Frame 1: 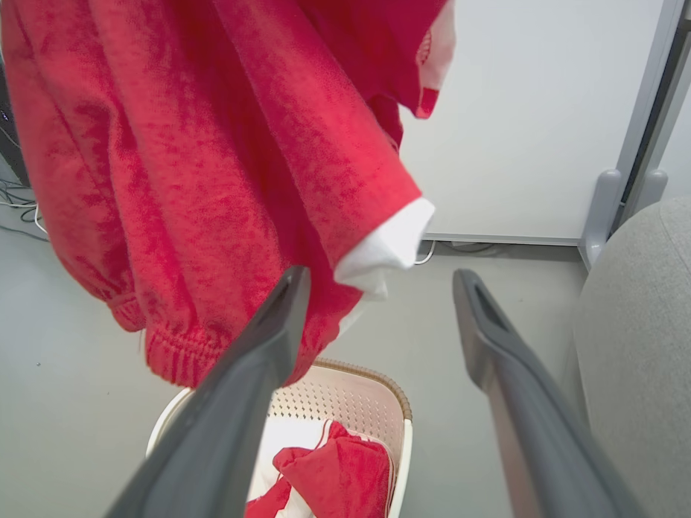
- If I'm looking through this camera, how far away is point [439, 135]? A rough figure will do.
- 680 mm from the camera.
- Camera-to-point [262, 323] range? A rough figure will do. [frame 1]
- Maybe 88 mm.
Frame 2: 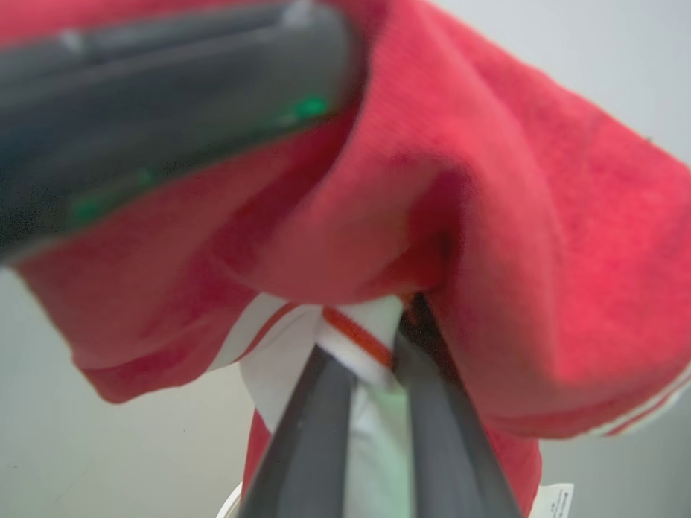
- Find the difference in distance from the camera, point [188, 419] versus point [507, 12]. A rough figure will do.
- Something like 258 mm.
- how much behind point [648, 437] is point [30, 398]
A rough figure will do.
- Depth difference is 351 mm.
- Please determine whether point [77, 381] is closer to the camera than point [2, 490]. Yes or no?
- no
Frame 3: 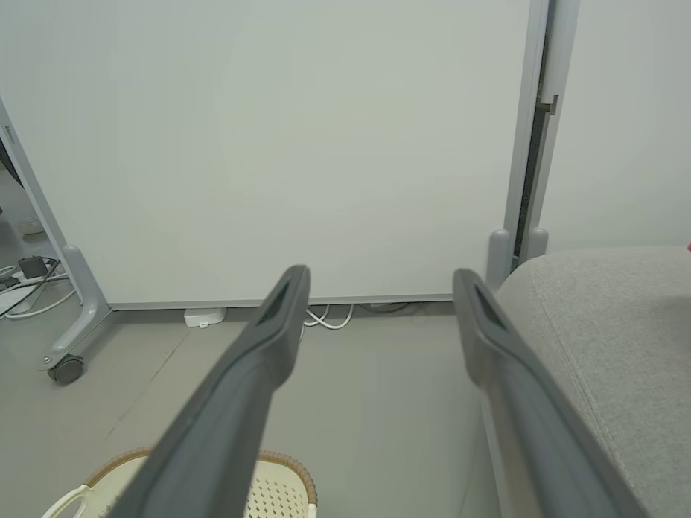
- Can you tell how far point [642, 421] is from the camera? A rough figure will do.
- About 232 mm.
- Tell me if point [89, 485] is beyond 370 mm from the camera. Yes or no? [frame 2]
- yes
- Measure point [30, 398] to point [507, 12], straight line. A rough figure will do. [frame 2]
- 1196 mm
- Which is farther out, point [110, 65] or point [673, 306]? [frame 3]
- Point [110, 65] is further away.
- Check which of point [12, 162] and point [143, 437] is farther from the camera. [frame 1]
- Point [12, 162], by depth.
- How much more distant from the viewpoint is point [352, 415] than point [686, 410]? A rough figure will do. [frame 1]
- Something like 296 mm.
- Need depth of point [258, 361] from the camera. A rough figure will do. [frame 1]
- Looks like 78 mm.
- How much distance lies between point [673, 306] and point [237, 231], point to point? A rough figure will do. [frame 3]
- Somewhere around 739 mm.
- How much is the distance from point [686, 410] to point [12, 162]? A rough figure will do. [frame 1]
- About 2036 mm, straight-line.
